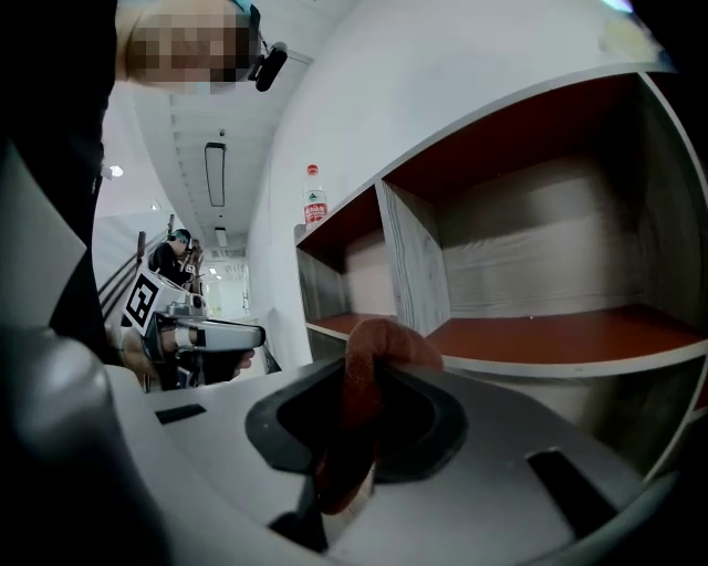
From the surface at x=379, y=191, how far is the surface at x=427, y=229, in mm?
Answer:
My estimate is 101 mm.
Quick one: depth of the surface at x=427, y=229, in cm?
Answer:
About 24.2 cm.
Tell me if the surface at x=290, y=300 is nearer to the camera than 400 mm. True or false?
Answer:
false
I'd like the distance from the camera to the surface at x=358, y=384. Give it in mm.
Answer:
The depth is 97 mm.
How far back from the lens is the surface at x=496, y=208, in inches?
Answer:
Estimated at 7.4 in.
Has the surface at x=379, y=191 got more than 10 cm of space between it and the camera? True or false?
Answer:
true
